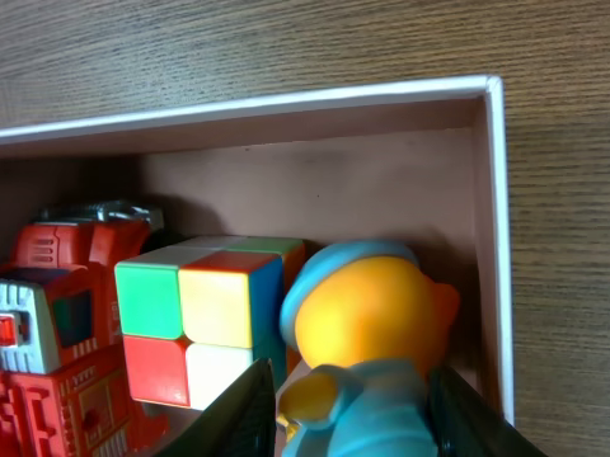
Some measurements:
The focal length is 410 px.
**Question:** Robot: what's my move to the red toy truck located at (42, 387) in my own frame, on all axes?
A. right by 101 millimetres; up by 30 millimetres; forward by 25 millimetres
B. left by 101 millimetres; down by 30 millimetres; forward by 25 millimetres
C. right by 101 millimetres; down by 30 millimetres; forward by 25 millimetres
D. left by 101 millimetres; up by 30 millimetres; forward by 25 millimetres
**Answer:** B

